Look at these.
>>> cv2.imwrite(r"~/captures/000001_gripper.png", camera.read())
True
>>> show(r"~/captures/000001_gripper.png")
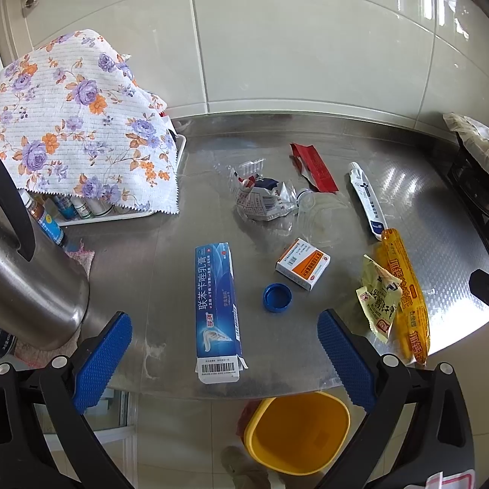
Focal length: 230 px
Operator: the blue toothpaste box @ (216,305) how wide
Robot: 42 mm
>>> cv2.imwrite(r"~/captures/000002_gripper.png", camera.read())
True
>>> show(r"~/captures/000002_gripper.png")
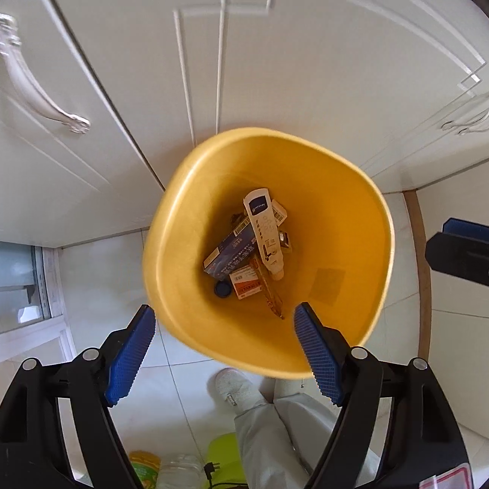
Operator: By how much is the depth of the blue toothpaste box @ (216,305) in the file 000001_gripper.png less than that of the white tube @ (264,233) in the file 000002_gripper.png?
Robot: 111 mm
